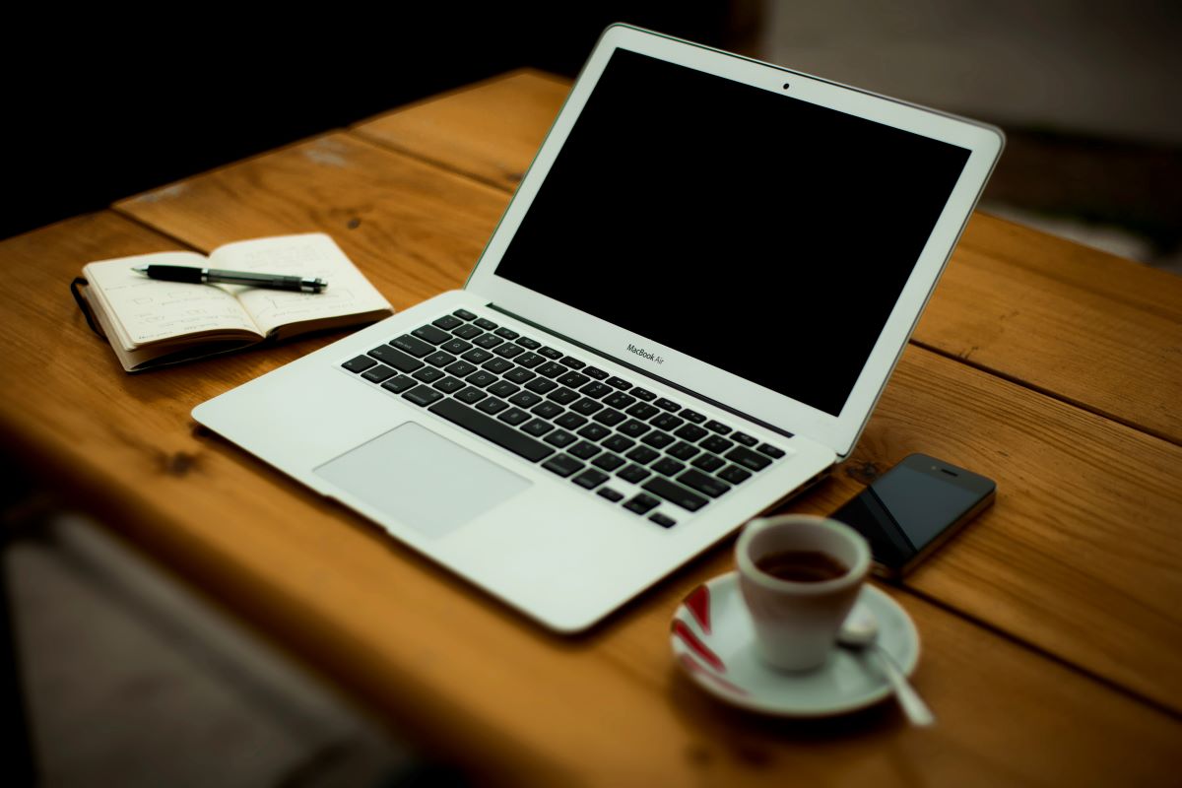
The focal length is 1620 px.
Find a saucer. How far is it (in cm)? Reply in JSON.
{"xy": [774, 690], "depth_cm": 78.6}
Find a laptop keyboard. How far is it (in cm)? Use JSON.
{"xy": [565, 416], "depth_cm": 94.5}
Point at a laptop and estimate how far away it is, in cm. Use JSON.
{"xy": [636, 332], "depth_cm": 99.3}
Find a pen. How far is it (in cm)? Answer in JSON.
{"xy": [230, 278], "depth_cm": 107.5}
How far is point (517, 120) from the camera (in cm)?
141.4
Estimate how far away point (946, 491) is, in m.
0.919
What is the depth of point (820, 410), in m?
0.928
